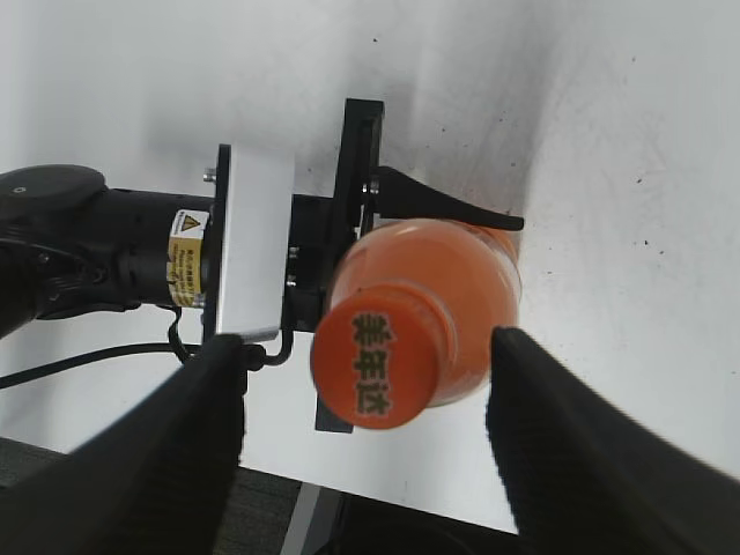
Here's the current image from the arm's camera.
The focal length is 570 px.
The arm brings its fingertips to the cap near x=372, y=357 by translating the gripper 0.1 cm right, 0.4 cm up and 0.1 cm forward.
